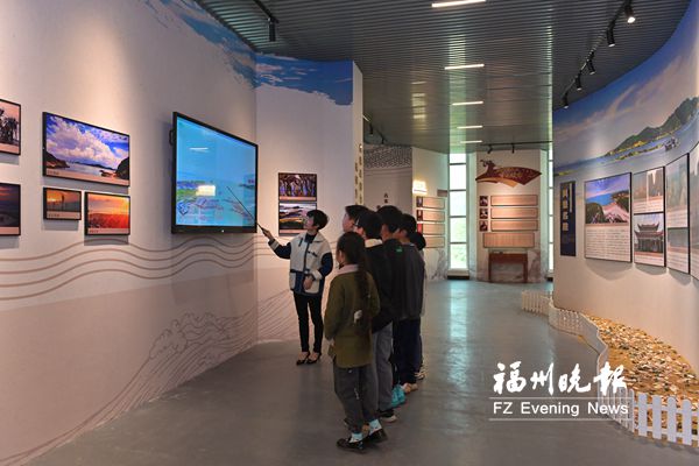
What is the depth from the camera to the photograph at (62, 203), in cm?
329.5
